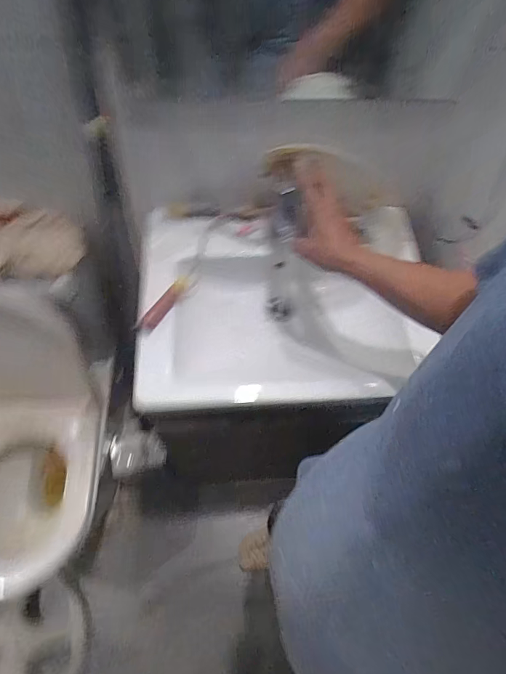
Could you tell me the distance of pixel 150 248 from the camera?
82.2cm

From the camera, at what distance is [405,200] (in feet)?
2.72

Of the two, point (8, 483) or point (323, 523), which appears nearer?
point (323, 523)

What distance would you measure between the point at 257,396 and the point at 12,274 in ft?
1.83

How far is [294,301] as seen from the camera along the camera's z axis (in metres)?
0.88

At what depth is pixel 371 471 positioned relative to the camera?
1.060 ft

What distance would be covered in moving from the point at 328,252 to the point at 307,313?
0.28 meters

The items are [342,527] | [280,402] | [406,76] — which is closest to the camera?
[342,527]

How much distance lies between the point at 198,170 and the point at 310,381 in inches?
20.66

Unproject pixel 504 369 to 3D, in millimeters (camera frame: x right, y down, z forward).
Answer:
(145, 19, 233)

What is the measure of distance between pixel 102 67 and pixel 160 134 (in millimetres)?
213

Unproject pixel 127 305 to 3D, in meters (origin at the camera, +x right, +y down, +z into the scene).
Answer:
(-0.314, -0.079, 1.014)

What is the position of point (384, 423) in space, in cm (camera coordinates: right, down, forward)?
(10.7, 7.0, 32.9)

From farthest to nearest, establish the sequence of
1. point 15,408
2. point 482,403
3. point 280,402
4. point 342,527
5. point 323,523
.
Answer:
point 15,408 > point 280,402 > point 323,523 > point 342,527 > point 482,403

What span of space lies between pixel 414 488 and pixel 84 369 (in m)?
0.98

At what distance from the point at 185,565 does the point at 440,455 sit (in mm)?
1301

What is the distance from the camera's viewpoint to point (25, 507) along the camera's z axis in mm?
1179

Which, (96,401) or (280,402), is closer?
(280,402)

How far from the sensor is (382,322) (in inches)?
32.68

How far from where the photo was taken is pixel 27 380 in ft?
3.48

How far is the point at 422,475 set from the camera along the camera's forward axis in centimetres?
27.0

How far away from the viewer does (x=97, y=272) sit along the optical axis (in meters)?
0.91

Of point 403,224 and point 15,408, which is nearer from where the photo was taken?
point 403,224
